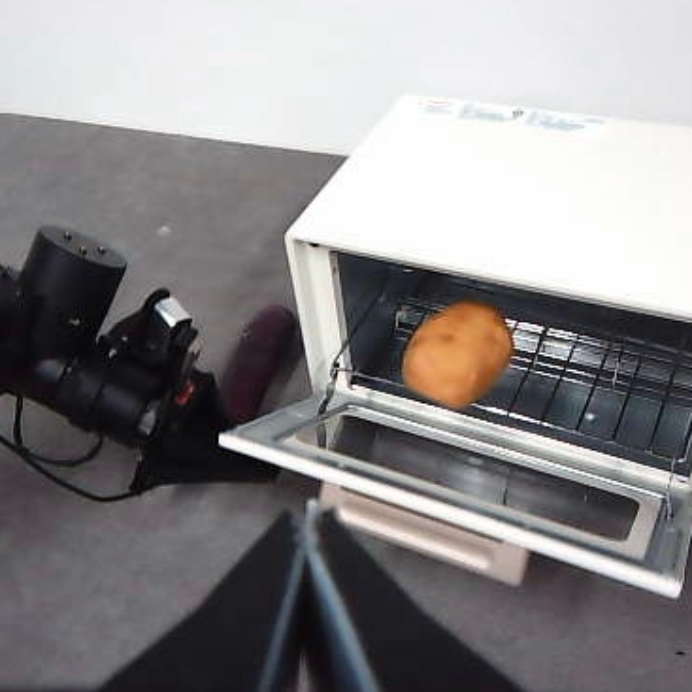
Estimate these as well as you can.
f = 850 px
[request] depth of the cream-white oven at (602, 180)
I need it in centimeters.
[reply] 58.6 cm
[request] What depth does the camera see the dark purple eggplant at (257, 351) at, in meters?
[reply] 0.745 m
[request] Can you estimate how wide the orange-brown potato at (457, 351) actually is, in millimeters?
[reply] 67 mm
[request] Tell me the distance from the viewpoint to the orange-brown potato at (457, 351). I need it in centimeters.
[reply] 56.9 cm
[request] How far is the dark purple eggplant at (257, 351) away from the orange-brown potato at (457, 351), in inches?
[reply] 9.0 in
